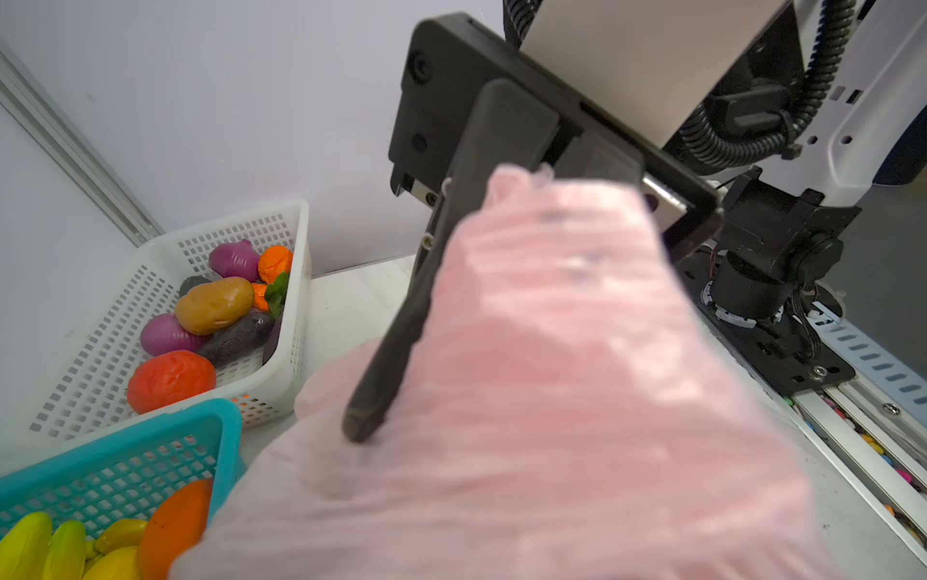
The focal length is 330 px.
Query: If this photo were cropped to just its right half, would most of the orange toy fruit at (175, 528) survive the crop?
Result: No.
Query: In the camera view, is neither 'the gripper is left of the orange toy fruit at (175, 528)' nor 'the orange toy fruit at (175, 528) is right of the gripper' false?
Result: No.
